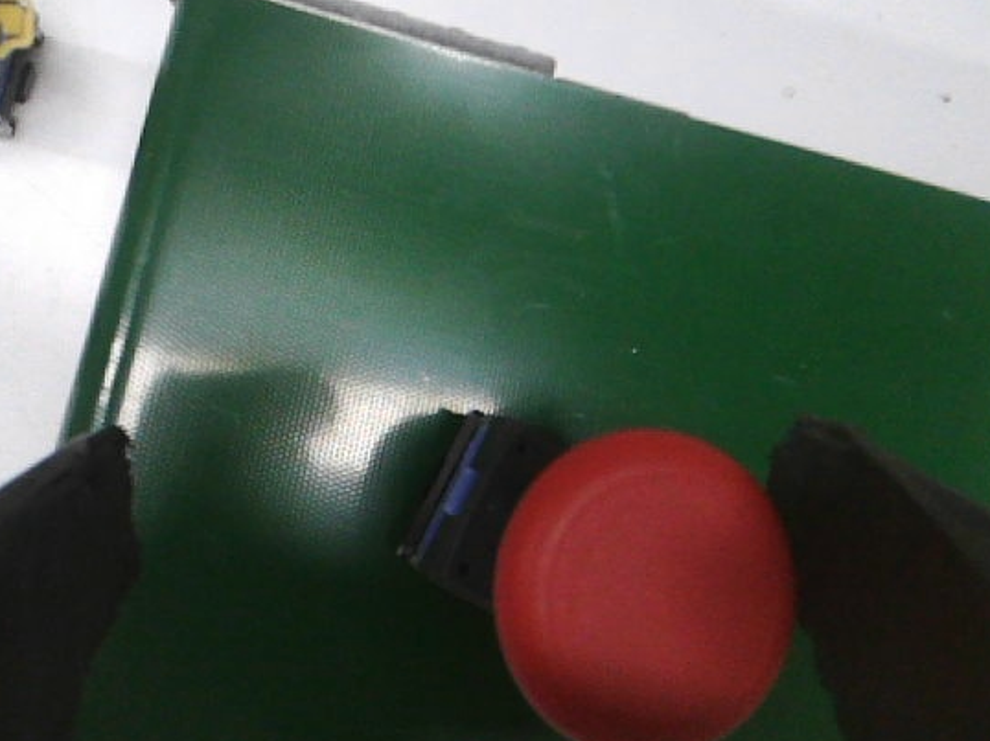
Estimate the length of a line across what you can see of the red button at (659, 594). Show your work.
Real size ≈ 3.6 cm
Endpoints: (495, 594), (794, 594)
Apparent size = 794 − 495 = 299 px
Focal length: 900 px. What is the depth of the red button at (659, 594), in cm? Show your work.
Depth = focal length × real size ÷ apparent size = 900 × 3.6 ÷ 299 = 10.8 cm
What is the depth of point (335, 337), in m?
0.177
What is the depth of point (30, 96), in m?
0.238
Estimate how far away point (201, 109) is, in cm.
17.7
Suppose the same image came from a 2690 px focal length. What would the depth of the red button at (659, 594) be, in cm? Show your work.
Depth = focal length × real size ÷ apparent size = 2690 × 3.6 ÷ 299 = 32.4 cm
